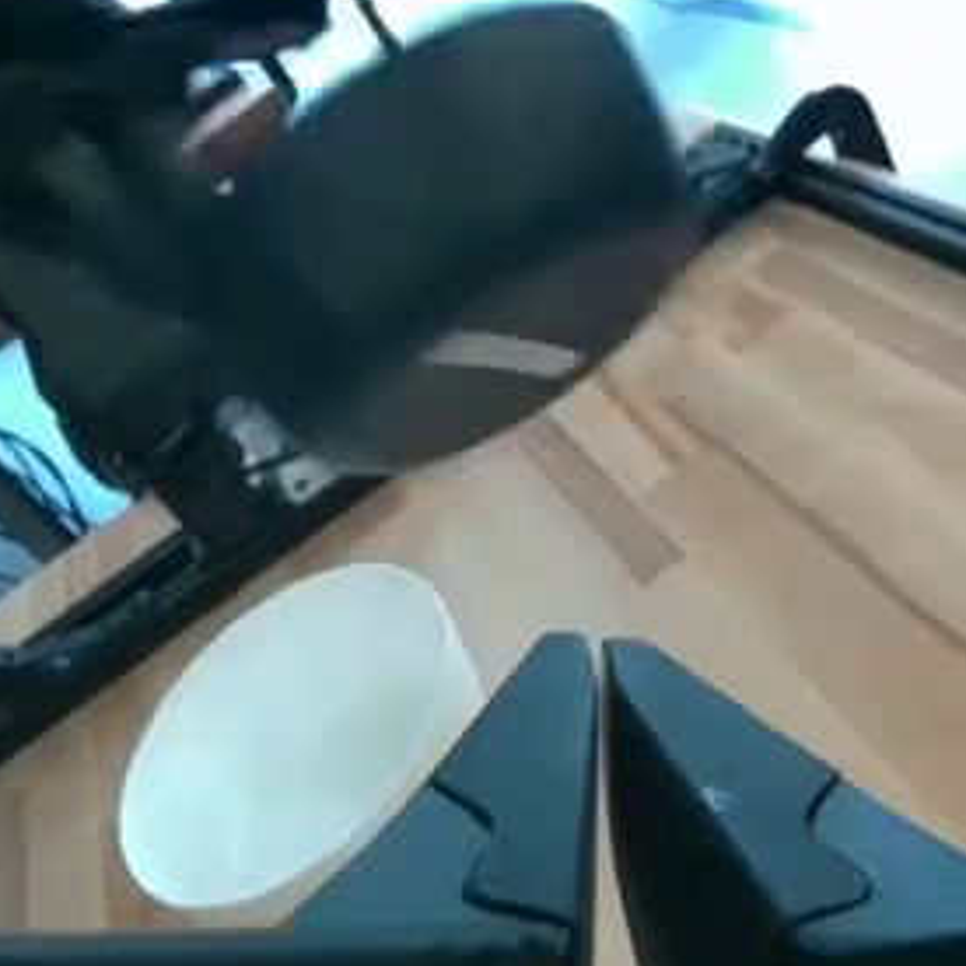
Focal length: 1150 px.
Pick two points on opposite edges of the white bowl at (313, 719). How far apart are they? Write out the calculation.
Real size ≈ 15.8 cm
Edge pixels: (142, 888), (437, 593)
Size in pixels = √((437 - 142)² + (888 - 593)²) = 417 px
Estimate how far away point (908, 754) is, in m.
0.371
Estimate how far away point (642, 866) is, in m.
0.091
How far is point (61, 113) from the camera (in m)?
0.288
